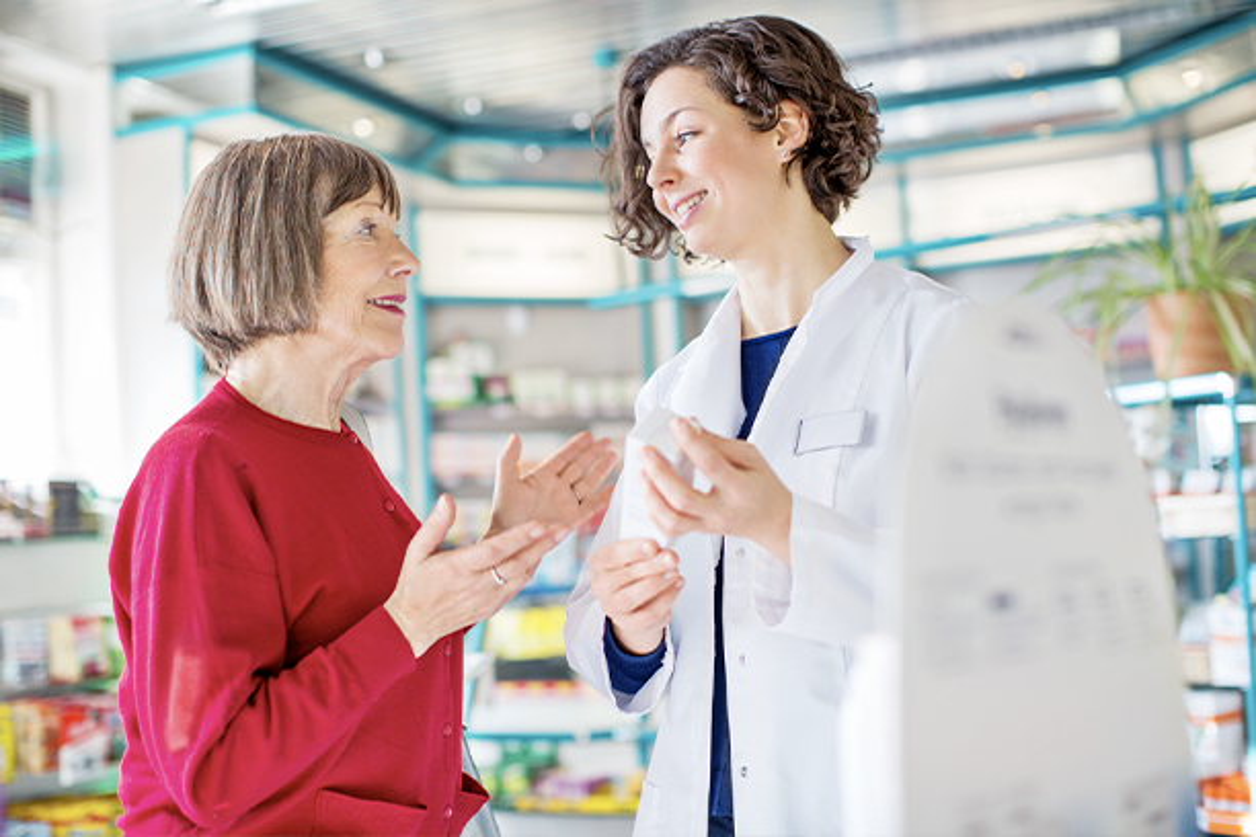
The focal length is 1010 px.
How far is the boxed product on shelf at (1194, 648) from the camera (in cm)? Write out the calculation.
Endpoints: (1192, 605), (1194, 683)
Actual size ≈ 29.9 cm
Size in the image = √((1194 − 1192)² + (683 − 605)²) = 78 px
Distance = focal length × actual size / size in the image = 1010 × 29.9 / 78 = 387.2 cm
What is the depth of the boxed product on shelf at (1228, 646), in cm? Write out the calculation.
Endpoints: (1225, 595), (1230, 686)
Actual size ≈ 33.7 cm
Size in the image = √((1230 − 1225)² + (686 − 595)²) = 91 px
Distance = focal length × actual size / size in the image = 1010 × 33.7 / 91 = 374.0 cm
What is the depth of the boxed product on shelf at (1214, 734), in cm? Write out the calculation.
Endpoints: (1212, 689), (1222, 776)
Actual size ≈ 32.5 cm
Size in the image = √((1222 − 1212)² + (776 − 689)²) = 88 px
Distance = focal length × actual size / size in the image = 1010 × 32.5 / 88 = 373.0 cm
